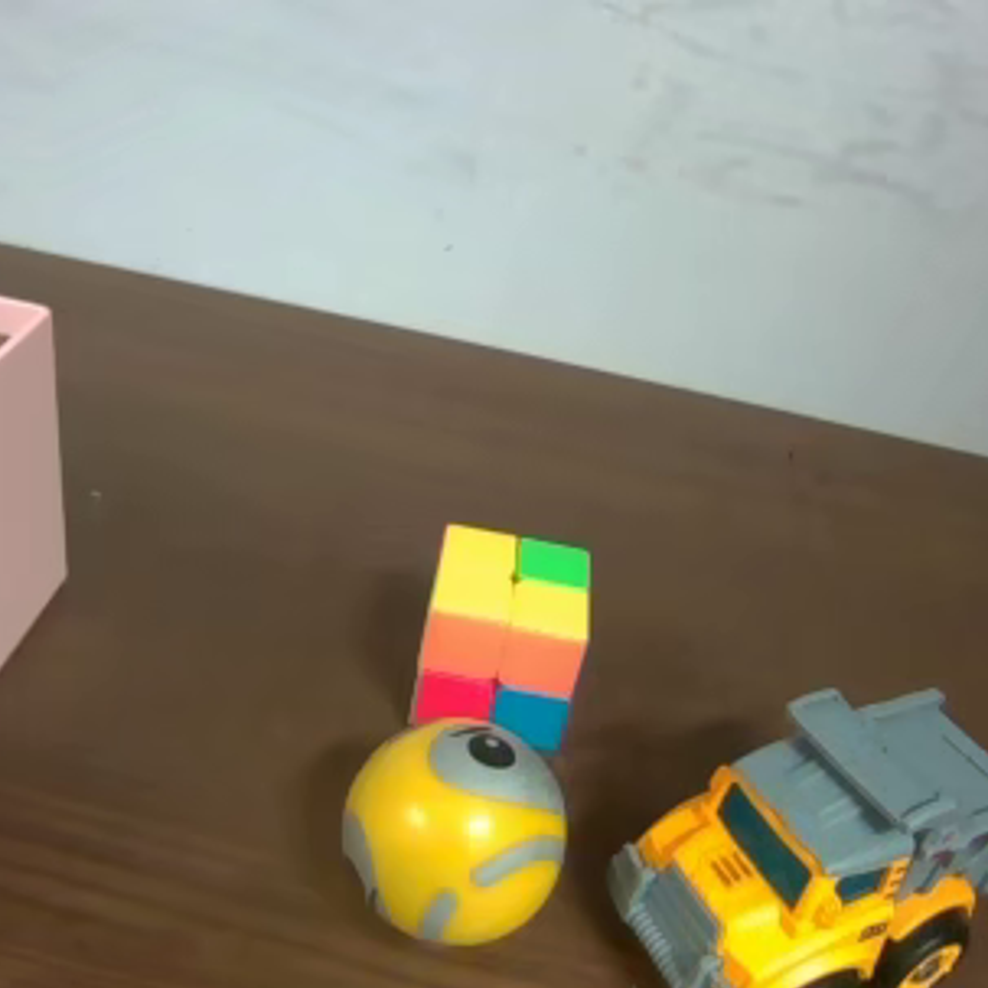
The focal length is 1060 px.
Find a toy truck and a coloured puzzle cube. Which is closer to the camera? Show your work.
Toy truck: pixel (800, 891), depth: about 25.0 cm
Coloured puzzle cube: pixel (503, 653), depth: about 32.4 cm
Compare the depths: 25.0 < 32.4
Closer: toy truck
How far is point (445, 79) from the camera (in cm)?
55.7
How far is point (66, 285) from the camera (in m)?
0.584
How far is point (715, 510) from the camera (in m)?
0.499
